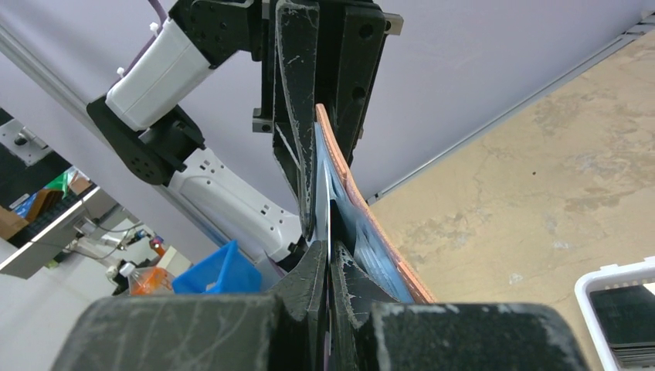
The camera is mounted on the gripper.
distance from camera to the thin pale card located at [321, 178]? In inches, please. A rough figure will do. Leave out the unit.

6

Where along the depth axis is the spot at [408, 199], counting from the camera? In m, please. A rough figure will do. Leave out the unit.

0.68

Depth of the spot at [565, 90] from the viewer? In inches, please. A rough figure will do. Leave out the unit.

25

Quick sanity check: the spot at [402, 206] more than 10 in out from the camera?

yes

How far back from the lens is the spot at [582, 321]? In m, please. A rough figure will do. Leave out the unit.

0.34

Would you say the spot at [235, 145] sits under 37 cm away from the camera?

no

